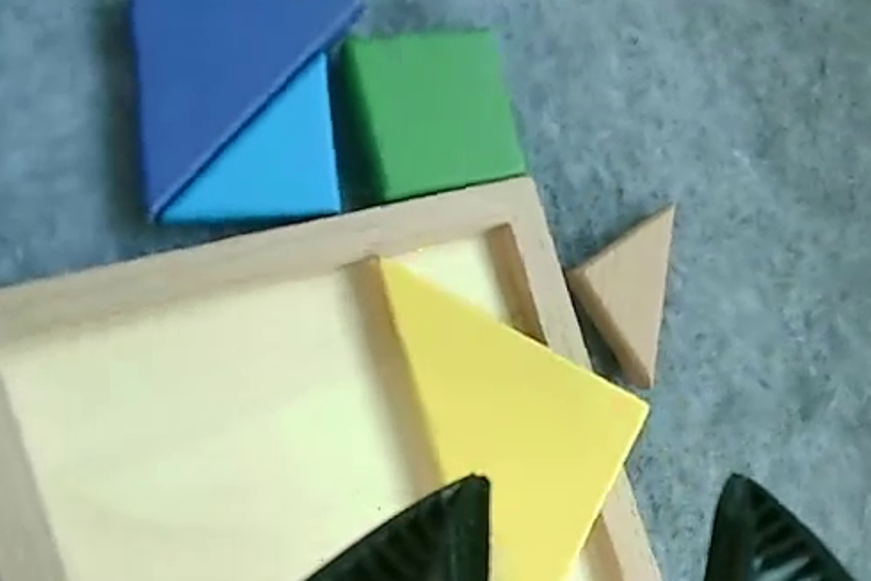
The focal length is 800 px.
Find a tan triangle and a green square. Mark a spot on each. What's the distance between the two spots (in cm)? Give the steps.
Tan triangle: pixel (633, 286), depth ≈ 19.2 cm
Green square: pixel (431, 116), depth ≈ 17.7 cm
Difference across the image ≈ 5.9 cm
Depth difference = 19.2 - 17.7 = 1.5 cm
Distance = sqrt(difference across the image^2 + depth difference^2) = sqrt(5.9^2 + 1.5^2) = 6.1 cm
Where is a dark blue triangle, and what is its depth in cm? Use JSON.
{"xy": [212, 47], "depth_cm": 15.9}
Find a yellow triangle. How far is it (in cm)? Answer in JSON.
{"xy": [496, 411], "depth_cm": 16.7}
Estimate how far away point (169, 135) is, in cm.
15.4
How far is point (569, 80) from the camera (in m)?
0.203
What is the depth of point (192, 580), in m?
0.154
